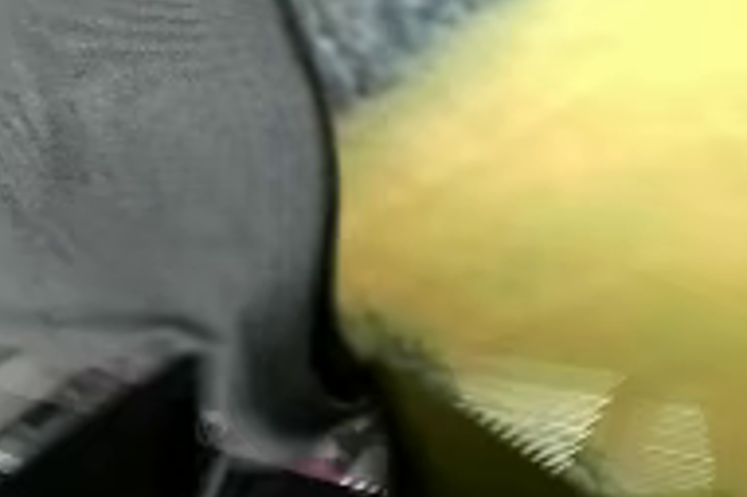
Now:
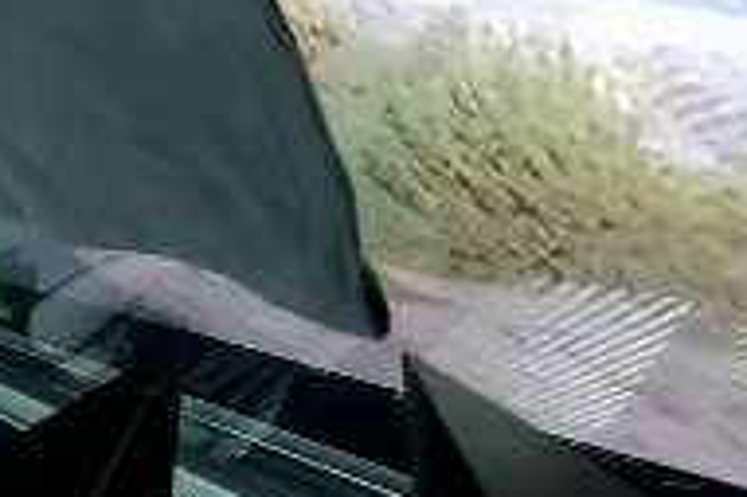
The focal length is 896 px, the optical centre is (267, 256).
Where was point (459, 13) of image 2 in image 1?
moved
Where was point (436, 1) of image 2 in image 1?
moved
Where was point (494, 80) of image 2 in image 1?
moved
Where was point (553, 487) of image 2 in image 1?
on the gripper
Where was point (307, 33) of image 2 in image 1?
moved
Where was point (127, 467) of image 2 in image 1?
on the gripper
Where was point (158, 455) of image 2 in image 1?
on the gripper
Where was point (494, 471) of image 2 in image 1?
on the gripper
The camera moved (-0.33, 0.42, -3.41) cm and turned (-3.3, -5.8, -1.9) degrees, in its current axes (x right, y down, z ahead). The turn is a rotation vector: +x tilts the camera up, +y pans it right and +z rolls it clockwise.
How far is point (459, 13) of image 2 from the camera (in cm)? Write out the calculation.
Same point in image 1: it moved, so can't triangulate
Estimated depth ≈ 15.7 cm
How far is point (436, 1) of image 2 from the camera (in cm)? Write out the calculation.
Same point in image 1: it moved, so can't triangulate
Estimated depth ≈ 15.9 cm
